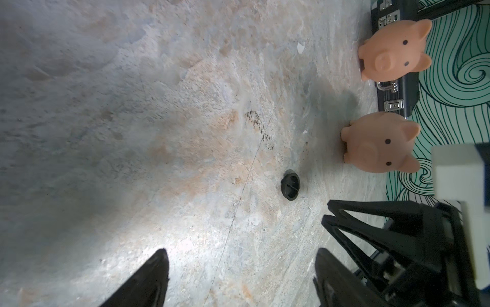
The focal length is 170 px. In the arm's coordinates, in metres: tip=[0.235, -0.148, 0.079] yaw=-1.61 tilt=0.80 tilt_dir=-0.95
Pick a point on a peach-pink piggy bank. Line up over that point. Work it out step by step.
Peach-pink piggy bank: pixel (378, 136)
Spot straight below the gripper: (189, 217)
Offset right in the image ≈ 0.304 m
Offset up in the image ≈ 0.078 m
Image right, in the arm's axes = (cos(yaw), sin(yaw)) = (cos(-1.61), sin(-1.61)) = (-0.039, -0.999)
Image up, in the arm's axes = (-sin(yaw), cos(yaw)) = (0.999, -0.039)
Move = offset right × image right + offset up × image up = 0.304 × (-0.039, -0.999) + 0.078 × (0.999, -0.039) = (0.066, -0.307) m
New position = tip + move = (0.235, -0.148) + (0.066, -0.307) = (0.301, -0.455) m
Length of the move = √(0.066² + (-0.307)²) = 0.314 m
Lined up before the move (within 0.02 m)? 0.314 ≥ 0.02, so no
